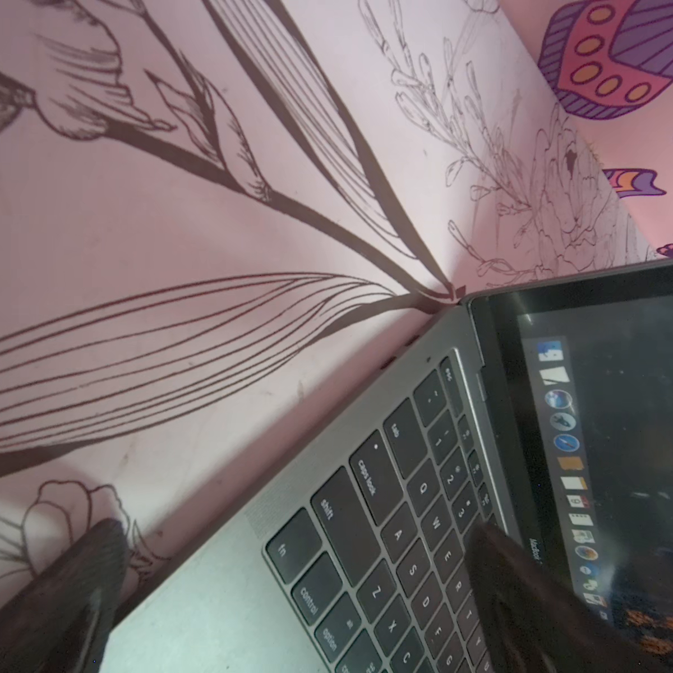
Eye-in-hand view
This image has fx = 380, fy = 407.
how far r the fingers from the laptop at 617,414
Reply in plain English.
Straight-line range from the fingertips to the laptop at 617,414: 0.141 m.

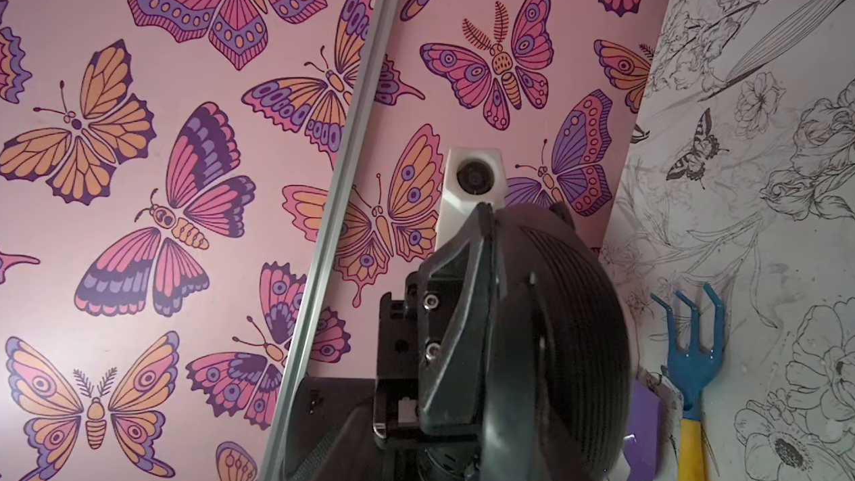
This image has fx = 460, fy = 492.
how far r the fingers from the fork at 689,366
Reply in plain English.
Straight-line range from the fingertips to the fork at 689,366: 0.447 m.

